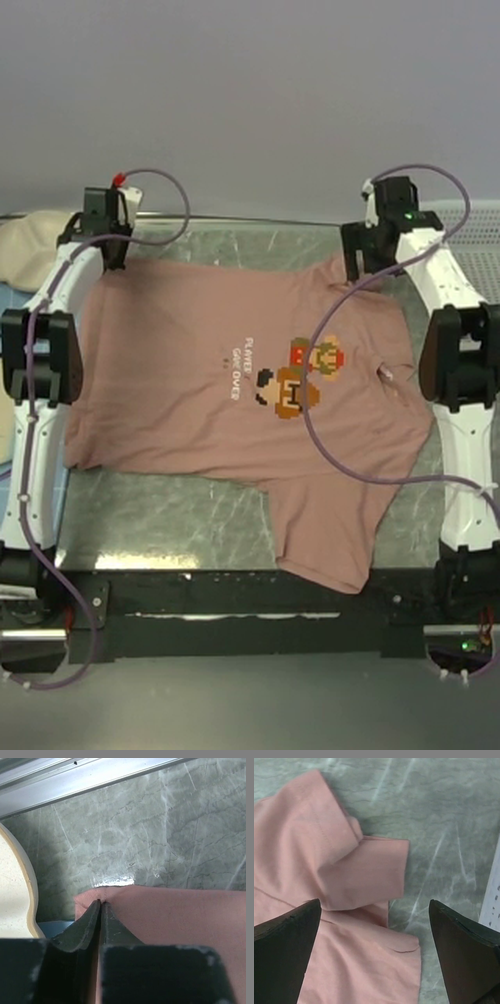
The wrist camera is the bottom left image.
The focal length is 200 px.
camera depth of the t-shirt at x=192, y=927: 134 millimeters
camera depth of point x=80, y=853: 156 millimeters
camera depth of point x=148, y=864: 145 millimeters
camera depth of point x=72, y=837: 156 millimeters
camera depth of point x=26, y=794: 174 millimeters
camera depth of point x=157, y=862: 144 millimeters
